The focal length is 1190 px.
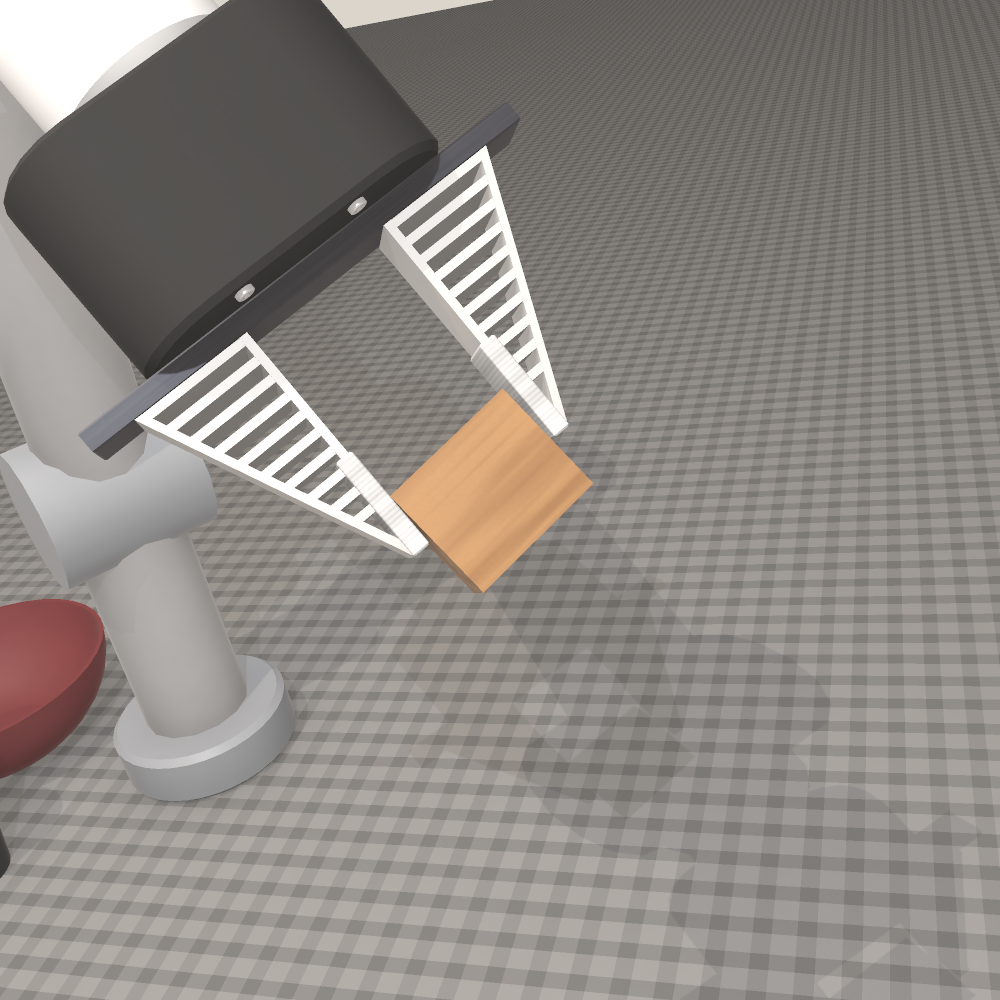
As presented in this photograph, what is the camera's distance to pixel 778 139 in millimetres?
1895

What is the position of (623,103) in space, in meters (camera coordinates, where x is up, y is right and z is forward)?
(0.800, 0.249, 2.393)

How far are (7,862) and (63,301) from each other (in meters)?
0.360

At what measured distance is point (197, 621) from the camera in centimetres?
73.2

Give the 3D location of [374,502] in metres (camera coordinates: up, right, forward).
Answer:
(-0.001, -0.030, 0.288)

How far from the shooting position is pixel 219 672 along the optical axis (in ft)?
2.468

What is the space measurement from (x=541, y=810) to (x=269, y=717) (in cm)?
19.3

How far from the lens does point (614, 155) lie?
2.025 meters

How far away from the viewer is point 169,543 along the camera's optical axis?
70.7 cm

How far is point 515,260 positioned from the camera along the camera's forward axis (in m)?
0.299

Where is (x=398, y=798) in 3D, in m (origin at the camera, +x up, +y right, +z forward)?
(-0.180, -0.061, 0.716)

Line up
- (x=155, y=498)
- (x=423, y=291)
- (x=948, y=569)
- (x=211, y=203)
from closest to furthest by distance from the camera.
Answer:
(x=211, y=203), (x=423, y=291), (x=155, y=498), (x=948, y=569)

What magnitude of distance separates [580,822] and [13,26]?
515 mm

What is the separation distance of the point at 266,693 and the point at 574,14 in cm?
345.1

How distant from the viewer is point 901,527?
0.861 m

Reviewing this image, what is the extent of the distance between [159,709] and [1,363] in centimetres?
24.2

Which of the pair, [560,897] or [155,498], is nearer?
[560,897]

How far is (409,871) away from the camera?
0.662 meters

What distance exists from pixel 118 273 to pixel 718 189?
155.4cm

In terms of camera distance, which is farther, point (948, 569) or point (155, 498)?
point (948, 569)

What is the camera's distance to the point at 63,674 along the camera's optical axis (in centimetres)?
89.1

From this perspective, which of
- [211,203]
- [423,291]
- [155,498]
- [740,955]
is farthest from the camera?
[155,498]

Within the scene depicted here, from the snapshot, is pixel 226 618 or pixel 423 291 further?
pixel 226 618
